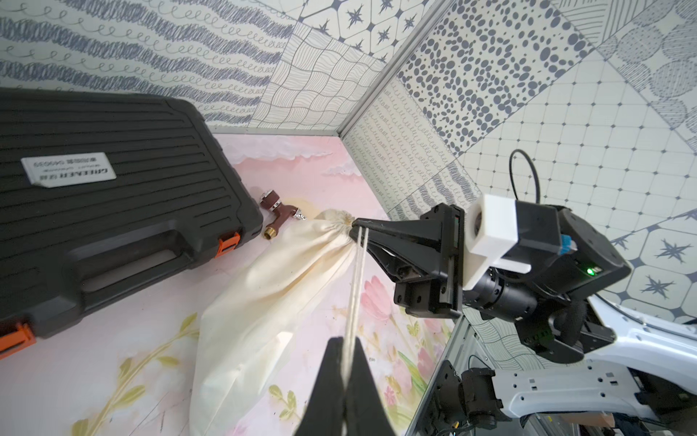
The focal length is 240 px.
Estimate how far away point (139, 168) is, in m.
0.343
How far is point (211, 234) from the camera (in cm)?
35.8
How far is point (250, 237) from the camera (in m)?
0.432
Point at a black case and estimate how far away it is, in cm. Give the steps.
Position in the image: (175, 203)
Opposite edges: (131, 95), (131, 293)
Size in pixels = 293 - 95 = 198 px
True size ≈ 29.0 cm
Distance from the camera = focal length * true size / size in pixels = 240 * 29.0 / 198 = 35.2 cm
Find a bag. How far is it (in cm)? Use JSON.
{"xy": [318, 241], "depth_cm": 23.3}
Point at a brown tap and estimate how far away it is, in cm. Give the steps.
Position in the image: (284, 211)
Opposite edges: (265, 193), (282, 223)
Size in pixels = sqrt((282 - 265)^2 + (223 - 193)^2) = 34 px
True size ≈ 7.0 cm
Distance from the camera = focal length * true size / size in pixels = 240 * 7.0 / 34 = 49.4 cm
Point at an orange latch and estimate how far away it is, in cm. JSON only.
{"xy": [226, 246], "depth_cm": 39.1}
